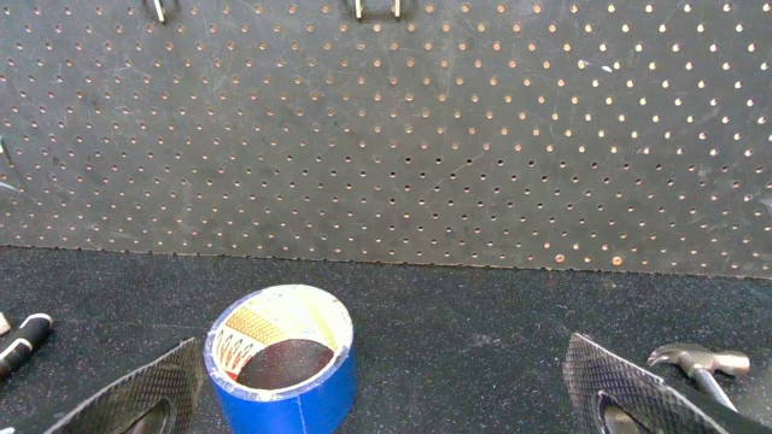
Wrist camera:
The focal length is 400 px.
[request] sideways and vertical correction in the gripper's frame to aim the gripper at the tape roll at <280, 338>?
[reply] Left: 82 millimeters / down: 147 millimeters
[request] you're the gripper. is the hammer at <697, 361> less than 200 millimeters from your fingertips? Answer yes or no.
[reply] No
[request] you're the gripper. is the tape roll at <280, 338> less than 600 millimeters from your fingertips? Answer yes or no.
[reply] Yes
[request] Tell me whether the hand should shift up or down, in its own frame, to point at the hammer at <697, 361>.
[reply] Down
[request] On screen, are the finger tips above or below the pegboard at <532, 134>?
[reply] Below
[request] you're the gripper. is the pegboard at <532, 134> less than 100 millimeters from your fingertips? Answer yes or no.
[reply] No
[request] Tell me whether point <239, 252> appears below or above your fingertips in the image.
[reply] Above
